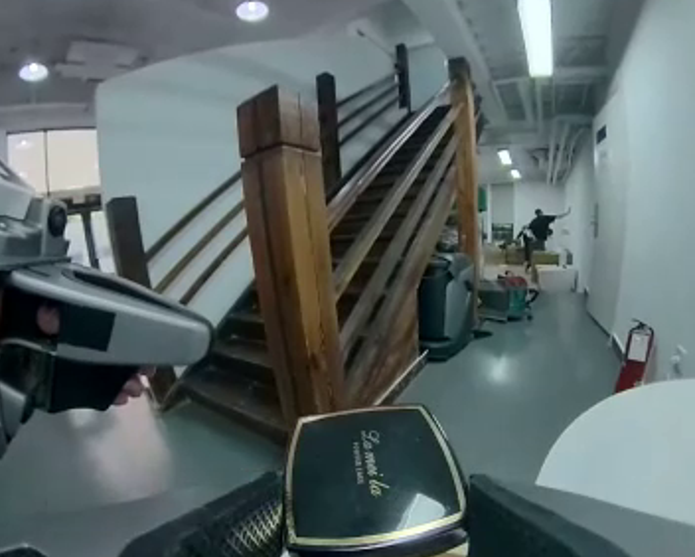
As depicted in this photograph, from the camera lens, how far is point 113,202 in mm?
1519

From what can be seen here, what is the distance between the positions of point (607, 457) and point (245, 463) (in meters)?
1.44

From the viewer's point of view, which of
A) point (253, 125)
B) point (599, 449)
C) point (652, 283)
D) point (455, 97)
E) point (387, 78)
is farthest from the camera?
point (387, 78)

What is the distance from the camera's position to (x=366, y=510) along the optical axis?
7.8 centimetres

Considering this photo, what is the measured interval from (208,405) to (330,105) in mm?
3167

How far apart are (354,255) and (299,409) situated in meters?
0.56

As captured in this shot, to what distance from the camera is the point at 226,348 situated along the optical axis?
6.305 ft

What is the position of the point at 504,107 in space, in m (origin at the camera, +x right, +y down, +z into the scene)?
(1.978, -2.319, 3.462)

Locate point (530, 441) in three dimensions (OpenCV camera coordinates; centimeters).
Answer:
(85.4, 74.1, 111.0)

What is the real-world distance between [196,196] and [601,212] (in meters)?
3.61

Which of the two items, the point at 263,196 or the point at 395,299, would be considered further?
the point at 395,299

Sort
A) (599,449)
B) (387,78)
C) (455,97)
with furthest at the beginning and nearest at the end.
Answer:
(387,78), (455,97), (599,449)

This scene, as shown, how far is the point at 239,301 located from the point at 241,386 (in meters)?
0.76

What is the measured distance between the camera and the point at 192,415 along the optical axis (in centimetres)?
163.3

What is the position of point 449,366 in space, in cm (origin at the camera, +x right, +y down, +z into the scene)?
(72.2, 61.4, 197.6)

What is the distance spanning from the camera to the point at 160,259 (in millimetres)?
1854

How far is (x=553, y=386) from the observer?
152.3cm

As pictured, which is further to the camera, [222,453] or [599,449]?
[222,453]

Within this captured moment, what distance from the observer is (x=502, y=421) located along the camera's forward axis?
129.0cm

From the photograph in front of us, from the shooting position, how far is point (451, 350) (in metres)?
2.06

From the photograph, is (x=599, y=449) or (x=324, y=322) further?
(x=324, y=322)

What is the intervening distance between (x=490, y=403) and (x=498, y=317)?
1.55m

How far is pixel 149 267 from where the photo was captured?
1792 millimetres
